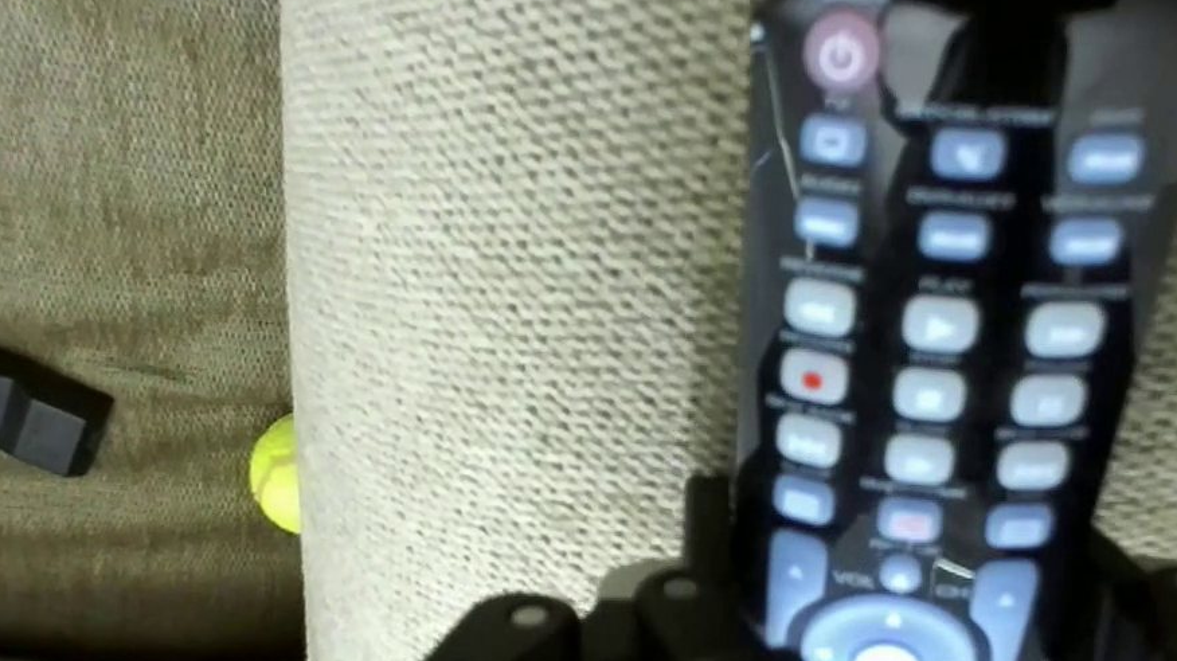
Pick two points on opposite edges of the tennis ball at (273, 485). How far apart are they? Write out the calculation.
True size ≈ 4.8 cm
Edges: (270, 427), (276, 524)
Size in the image = √((276 - 270)² + (524 - 427)²) = 97 px
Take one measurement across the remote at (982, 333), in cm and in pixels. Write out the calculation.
True size ≈ 4.8 cm
Edges: (743, 324), (1140, 340)
Size in the image = √((1140 - 743)² + (340 - 324)²) = 397 px
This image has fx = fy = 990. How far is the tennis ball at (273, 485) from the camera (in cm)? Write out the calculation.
Distance = focal length · true size / size in the image = 990 · 4.8 / 97 = 49.0 cm
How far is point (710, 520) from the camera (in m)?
0.145
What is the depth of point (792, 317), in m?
0.122
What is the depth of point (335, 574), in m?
0.272
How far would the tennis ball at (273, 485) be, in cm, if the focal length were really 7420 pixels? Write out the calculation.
Distance = focal length · true size / size in the image = 7420 · 4.8 / 97 = 367.2 cm
